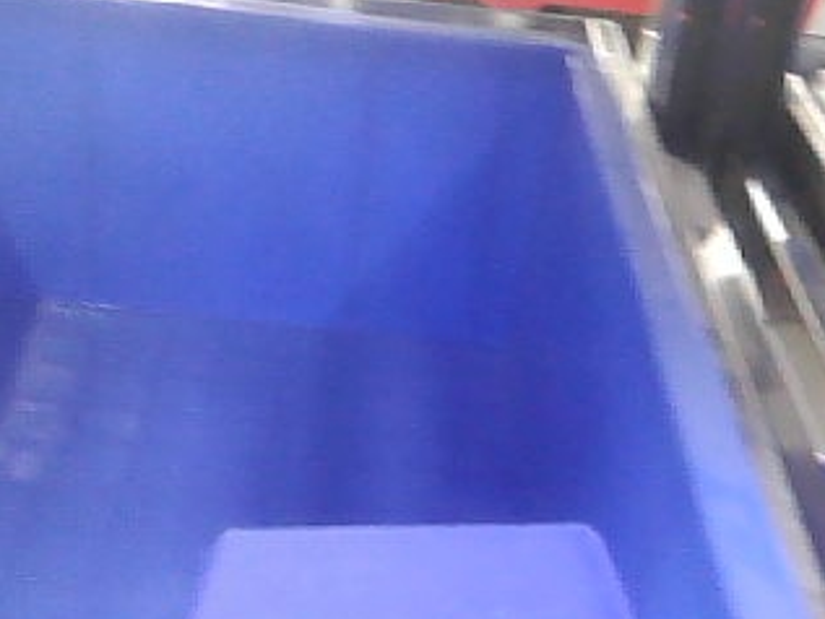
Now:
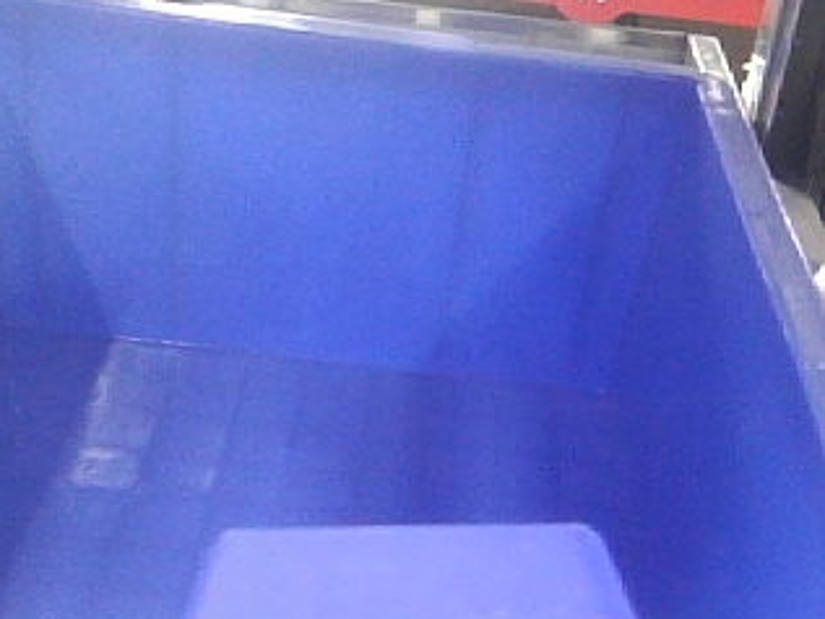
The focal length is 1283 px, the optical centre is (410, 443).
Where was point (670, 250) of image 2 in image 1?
[553, 209]
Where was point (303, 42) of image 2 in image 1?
[211, 19]
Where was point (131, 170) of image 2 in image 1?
[51, 141]
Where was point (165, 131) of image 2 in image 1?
[82, 103]
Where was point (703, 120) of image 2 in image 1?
[579, 88]
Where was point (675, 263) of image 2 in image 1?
[557, 220]
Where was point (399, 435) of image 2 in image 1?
[310, 386]
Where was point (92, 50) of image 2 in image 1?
[11, 27]
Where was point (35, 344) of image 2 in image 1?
out of view
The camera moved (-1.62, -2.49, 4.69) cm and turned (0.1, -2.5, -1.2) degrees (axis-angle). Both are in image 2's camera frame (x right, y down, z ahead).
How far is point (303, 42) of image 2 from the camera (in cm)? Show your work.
Same point in image 1: (211, 19)
Lens distortion: small
Without the rotation = (211, 19) rotated by (-0.1, 2.5, 1.2) degrees = (277, 20)
Parallax in x = 277 - 303 = -26 px
Pixels from centre = 277 - 410 = -133 px
Depth = (focal length * move right - pixels from centre * move ahead) / parallax = (1283 * (-1.62) - (-133) * 4.69) / (-26) = (-2078.46 - (-623.77)) / (-26) = -1454.69 / (-26) = 55.9 cm
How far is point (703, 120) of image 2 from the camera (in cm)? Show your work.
Same point in image 1: (579, 88)
Lens distortion: small
Without the rotation = (579, 88) rotated by (-0.1, 2.5, 1.2) degrees = (644, 92)
Parallax in x = 644 - 703 = -59 px
Pixels from centre = 644 - 410 = 234 px
Depth = (focal length * move right - pixels from centre * move ahead) / parallax = (1283 * (-1.62) - 234 * 4.69) / (-59) = (-2078.46 - 1097.46) / (-59) = -3175.92 / (-59) = 53.8 cm
